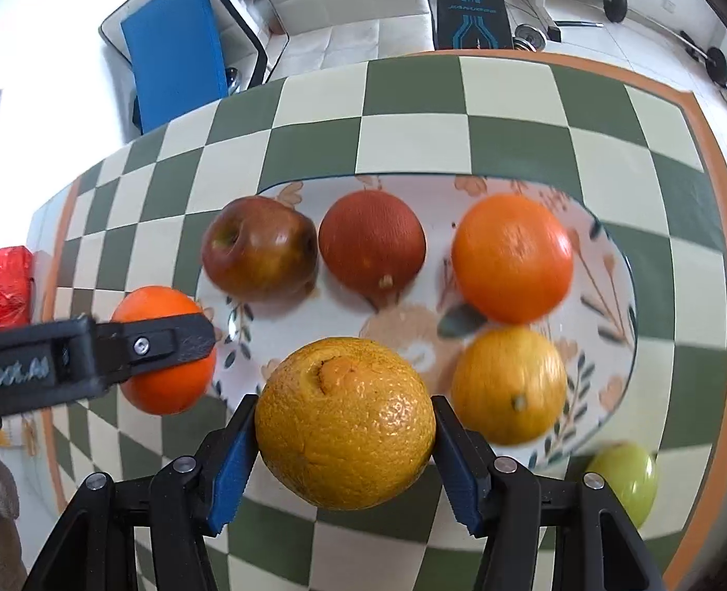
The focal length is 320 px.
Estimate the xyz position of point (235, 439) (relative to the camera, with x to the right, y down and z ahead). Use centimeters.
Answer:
(-3.7, 4.2, 8.2)

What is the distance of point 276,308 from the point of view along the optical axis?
202mm

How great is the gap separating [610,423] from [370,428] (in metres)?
0.17

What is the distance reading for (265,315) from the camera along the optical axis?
0.20 m

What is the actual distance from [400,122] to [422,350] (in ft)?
0.53

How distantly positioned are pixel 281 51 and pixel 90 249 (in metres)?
0.74

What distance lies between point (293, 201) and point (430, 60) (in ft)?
0.57

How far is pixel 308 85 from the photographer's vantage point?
239 millimetres

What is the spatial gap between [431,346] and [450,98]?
0.596 ft

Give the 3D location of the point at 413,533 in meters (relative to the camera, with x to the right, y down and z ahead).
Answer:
(0.035, 0.152, 0.164)

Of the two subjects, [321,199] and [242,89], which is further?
[242,89]

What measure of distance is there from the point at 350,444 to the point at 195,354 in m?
0.08

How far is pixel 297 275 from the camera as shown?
164mm

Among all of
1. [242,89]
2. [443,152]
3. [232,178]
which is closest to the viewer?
[443,152]

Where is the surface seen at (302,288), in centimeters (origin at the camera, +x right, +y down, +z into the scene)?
(-3.8, -0.4, 19.9)

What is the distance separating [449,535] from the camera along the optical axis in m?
0.16

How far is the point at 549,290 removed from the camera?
0.412ft

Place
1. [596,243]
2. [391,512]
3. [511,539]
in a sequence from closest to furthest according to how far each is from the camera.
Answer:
[511,539], [596,243], [391,512]

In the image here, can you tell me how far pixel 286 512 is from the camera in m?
0.19

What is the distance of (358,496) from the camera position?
7.7 cm

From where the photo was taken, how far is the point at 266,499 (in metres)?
0.19

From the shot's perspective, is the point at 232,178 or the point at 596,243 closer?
the point at 596,243

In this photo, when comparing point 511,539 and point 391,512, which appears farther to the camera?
point 391,512
